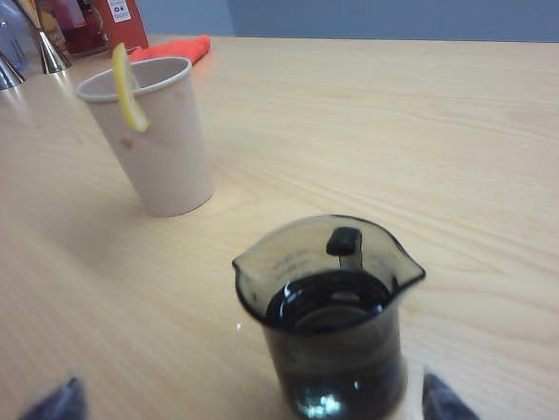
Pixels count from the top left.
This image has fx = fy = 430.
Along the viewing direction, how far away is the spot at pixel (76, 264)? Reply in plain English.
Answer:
Measured from the camera, the spot at pixel (76, 264) is 0.286 m away.
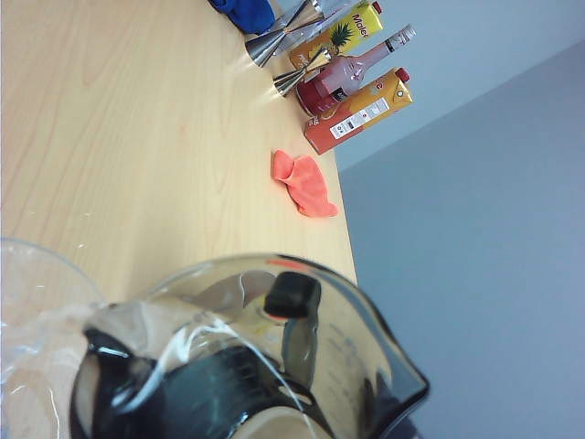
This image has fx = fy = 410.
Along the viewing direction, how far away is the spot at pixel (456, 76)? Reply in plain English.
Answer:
Measured from the camera, the spot at pixel (456, 76) is 2.201 m away.
